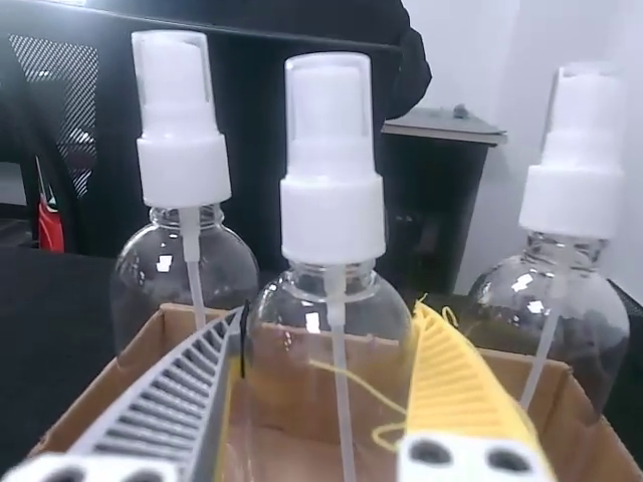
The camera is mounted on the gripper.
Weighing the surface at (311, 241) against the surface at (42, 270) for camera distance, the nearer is the surface at (311, 241).
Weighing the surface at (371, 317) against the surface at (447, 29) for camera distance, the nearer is the surface at (371, 317).
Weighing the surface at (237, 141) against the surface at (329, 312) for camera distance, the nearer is the surface at (329, 312).
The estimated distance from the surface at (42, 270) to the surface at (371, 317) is 27.3 centimeters.
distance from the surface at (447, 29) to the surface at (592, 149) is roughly 151.5 centimeters
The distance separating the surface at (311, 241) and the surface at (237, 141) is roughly 37.9 centimeters.
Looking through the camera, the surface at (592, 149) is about 10.8 centimeters away.
